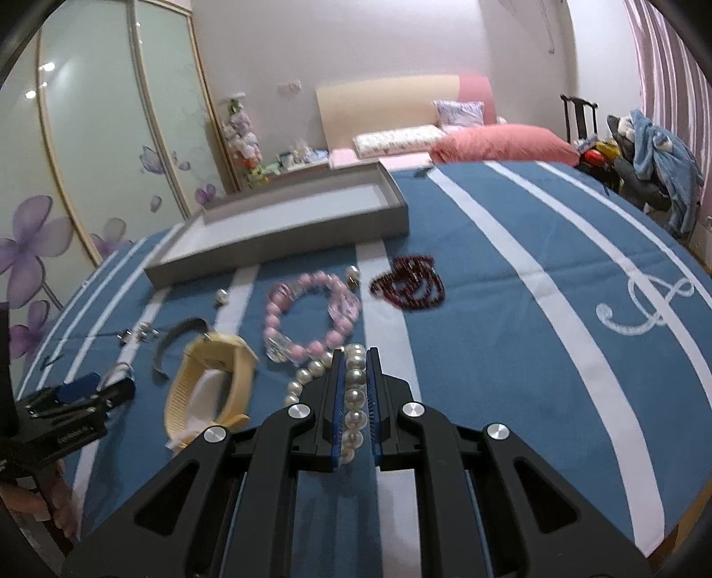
Input: depth of the point at (274, 348)
(Unit: inches) Number only.
Output: 7.0
Input: How far into the scene is the point at (186, 278), counting from the camera? (Unit: inches) Number only.
Output: 11.2
Input: Estimate depth: the point at (155, 440). (Unit: inches) Number only.
Output: 5.2
Input: Checking: how far is the point at (322, 79) from my camera right now? (Unit: inches) Number only.
Output: 67.4
Input: What depth would a depth sensor at the camera report for the point at (151, 213)? (Unit: inches) Number only.
Output: 44.4
